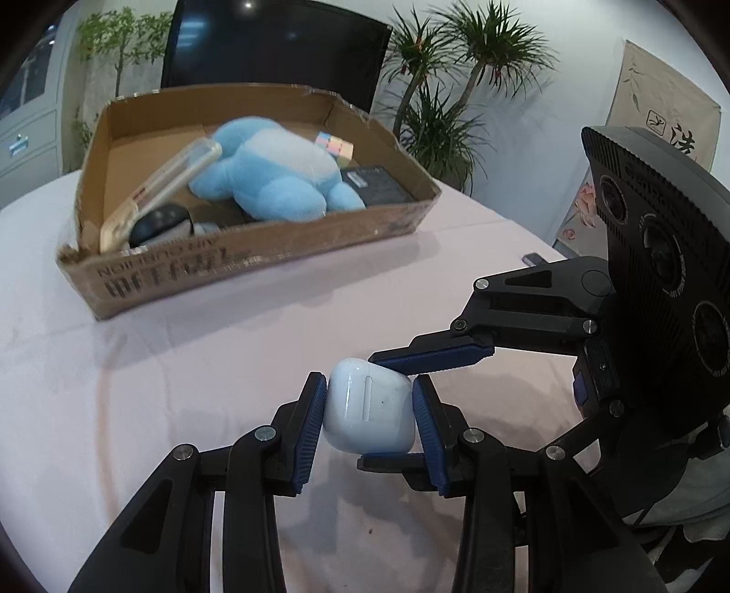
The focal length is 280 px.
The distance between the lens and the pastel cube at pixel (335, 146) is 13.7 inches.
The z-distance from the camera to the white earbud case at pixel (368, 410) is 4.5 inches.
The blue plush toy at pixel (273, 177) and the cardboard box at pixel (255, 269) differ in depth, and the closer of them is the blue plush toy.
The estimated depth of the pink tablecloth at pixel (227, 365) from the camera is 7.1 inches.
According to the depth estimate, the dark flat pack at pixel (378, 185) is 14.0 inches from the camera.
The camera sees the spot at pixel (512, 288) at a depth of 5.0 inches.
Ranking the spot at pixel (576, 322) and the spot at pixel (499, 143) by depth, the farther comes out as the spot at pixel (499, 143).
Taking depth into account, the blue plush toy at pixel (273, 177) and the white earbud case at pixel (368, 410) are 7.7 inches apart.
